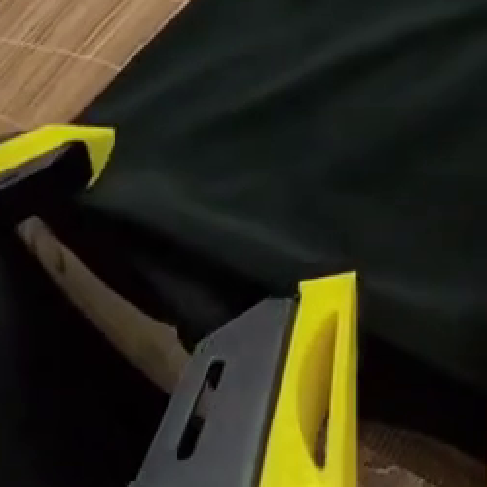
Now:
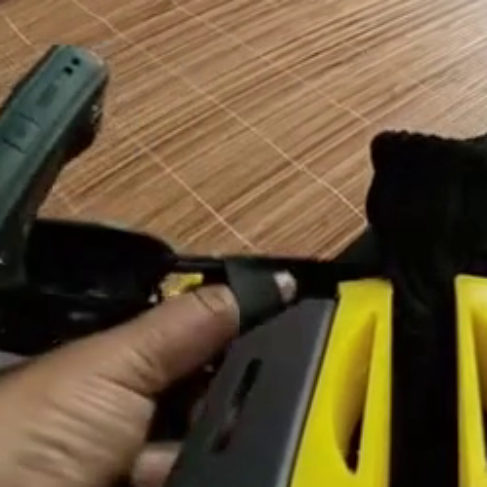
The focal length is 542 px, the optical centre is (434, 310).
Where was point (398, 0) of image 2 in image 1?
out of view
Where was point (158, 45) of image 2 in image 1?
out of view
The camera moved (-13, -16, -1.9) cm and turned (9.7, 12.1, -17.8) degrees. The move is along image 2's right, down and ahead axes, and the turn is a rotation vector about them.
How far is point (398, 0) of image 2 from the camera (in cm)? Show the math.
Match in image 1: out of view, so can't triangulate
Estimated depth: about 49.4 cm
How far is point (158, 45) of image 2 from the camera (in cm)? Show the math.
Match in image 1: out of view, so can't triangulate
Estimated depth: about 41.2 cm
